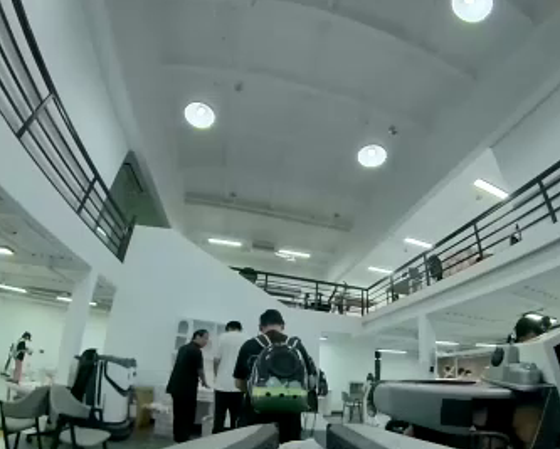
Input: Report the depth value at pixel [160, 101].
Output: Around 5.52 m
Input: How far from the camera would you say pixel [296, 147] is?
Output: Around 6.57 m
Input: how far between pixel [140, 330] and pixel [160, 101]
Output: Around 4.83 m
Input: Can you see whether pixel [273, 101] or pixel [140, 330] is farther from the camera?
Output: Pixel [273, 101]
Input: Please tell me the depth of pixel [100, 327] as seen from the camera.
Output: Around 6.31 m
